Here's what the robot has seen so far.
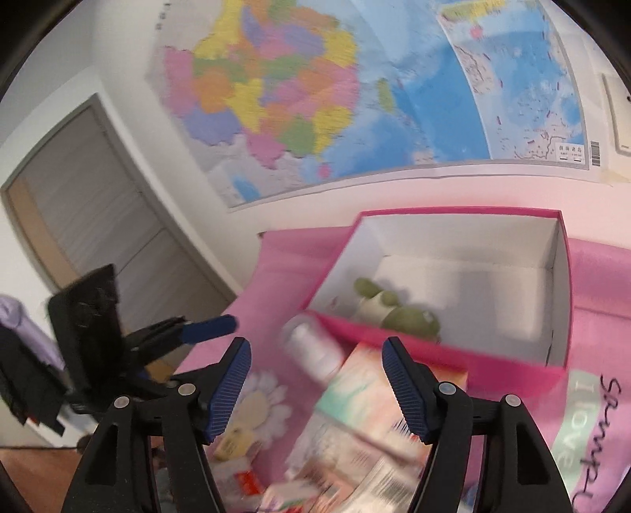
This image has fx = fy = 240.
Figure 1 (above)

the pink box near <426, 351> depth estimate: 7.4 inches
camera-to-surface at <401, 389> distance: 3.3 inches
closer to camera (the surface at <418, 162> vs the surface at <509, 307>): The surface at <509, 307>
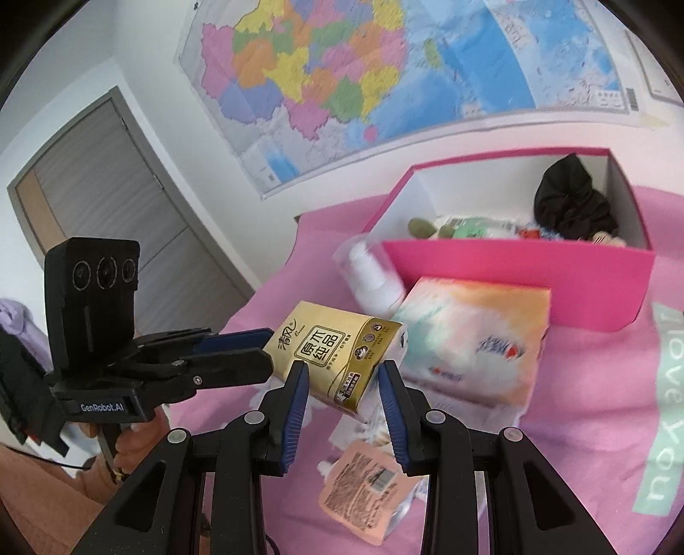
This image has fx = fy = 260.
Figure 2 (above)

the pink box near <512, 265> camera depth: 6.5 inches
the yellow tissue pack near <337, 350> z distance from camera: 5.2 inches
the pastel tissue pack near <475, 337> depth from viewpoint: 6.3 inches
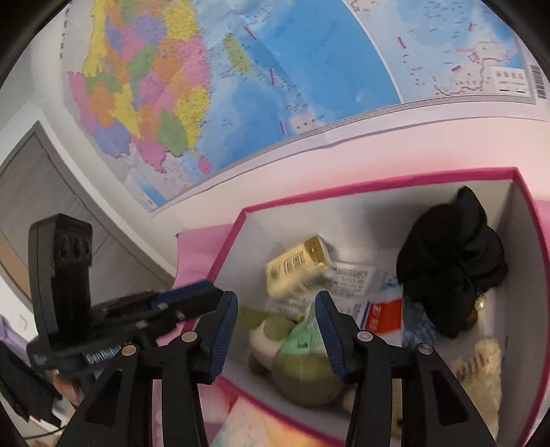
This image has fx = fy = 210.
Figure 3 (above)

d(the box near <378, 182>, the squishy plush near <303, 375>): 6.1 inches
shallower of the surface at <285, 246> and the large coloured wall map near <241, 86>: The large coloured wall map near <241, 86>
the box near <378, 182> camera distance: 5.7 inches
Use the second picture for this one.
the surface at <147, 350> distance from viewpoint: 5.7 inches
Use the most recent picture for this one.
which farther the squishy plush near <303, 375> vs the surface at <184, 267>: The surface at <184, 267>
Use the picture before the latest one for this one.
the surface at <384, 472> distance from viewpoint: 6.3 inches
